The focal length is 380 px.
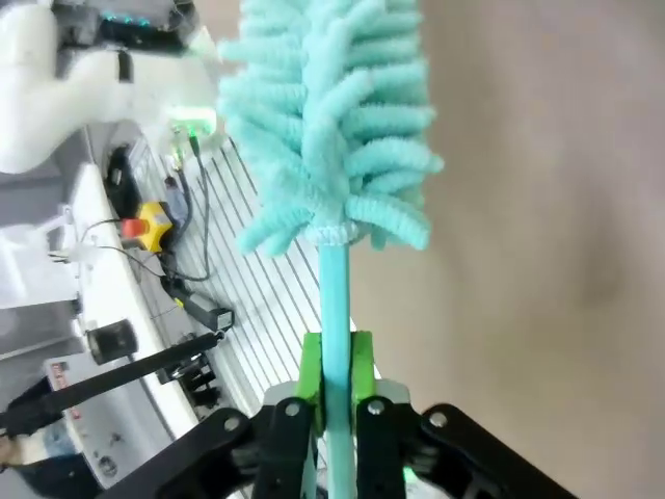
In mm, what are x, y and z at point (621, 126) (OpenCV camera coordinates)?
(195, -88, 189)

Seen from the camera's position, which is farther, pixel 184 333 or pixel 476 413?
pixel 184 333

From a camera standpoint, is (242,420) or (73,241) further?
(73,241)

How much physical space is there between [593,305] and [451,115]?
0.175 meters

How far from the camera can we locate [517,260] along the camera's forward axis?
25.2 centimetres

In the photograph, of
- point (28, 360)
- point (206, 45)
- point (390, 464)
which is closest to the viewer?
point (390, 464)

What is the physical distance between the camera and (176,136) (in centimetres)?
57.0

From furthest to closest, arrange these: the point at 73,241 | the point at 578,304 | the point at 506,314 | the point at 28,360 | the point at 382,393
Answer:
the point at 28,360 → the point at 73,241 → the point at 506,314 → the point at 578,304 → the point at 382,393

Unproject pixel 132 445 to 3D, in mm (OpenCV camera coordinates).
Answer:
(-510, 478, 783)

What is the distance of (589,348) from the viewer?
22.8 cm

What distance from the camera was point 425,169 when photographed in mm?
107

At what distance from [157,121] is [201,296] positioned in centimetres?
33.7

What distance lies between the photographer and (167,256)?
0.746m

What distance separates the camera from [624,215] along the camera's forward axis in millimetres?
200

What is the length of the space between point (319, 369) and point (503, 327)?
199 mm

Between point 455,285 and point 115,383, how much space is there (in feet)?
1.355

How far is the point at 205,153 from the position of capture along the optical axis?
0.613 meters

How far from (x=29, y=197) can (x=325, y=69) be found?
371.7cm

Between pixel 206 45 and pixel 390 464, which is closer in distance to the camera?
pixel 390 464

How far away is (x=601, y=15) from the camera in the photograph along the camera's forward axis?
17.4 centimetres

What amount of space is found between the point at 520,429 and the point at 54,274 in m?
0.859

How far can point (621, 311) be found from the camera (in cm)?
21.0

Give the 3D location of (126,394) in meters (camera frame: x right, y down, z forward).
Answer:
(-0.520, 0.345, 0.810)
